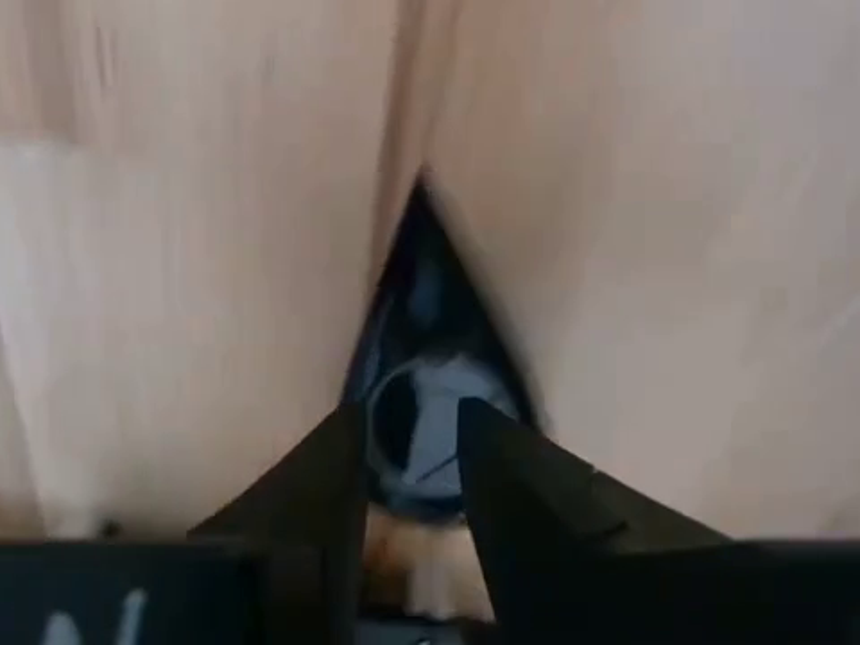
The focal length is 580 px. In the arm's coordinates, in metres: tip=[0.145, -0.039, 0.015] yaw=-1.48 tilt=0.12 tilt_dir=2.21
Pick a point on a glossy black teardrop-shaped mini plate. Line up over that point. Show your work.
Glossy black teardrop-shaped mini plate: at (432, 359)
Where the gripper would land: (418, 371)
Offset right in the image ~ 0.003 m
Offset up in the image ~ 0.003 m
Image right, in the arm's axes = (cos(yaw), sin(yaw)) = (cos(-1.48), sin(-1.48)) = (0.091, -0.996)
Image up, in the arm's axes = (-sin(yaw), cos(yaw)) = (0.996, 0.091)
Move = offset right * image right + offset up * image up = 0.003 * (0.091, -0.996) + 0.003 * (0.996, 0.091) = (0.003, -0.003) m
Goal = tip + move = (0.145, -0.039) + (0.003, -0.003) = (0.148, -0.042) m
Length of the move = sqrt(0.003**2 + (-0.003)**2) = 0.004 m
Lined up to begin with (within 0.02 m)? 0.004 < 0.02, so yes
